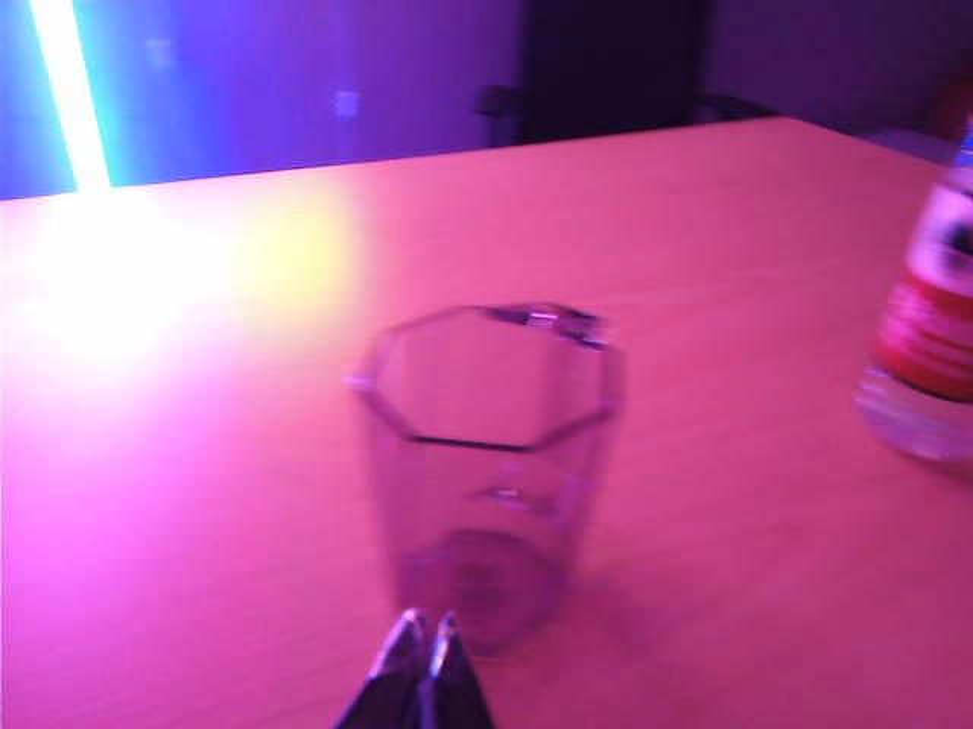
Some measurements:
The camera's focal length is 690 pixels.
The arm's lateral step to align the jaws with the bottle near <928, 336> is 20 centimeters to the right.
The mug near <487, 473> lies roughly 9 centimeters from the fingertips.
The forward offset of the bottle near <928, 336> from the gripper's fingertips along the approach axis is 22 centimeters.
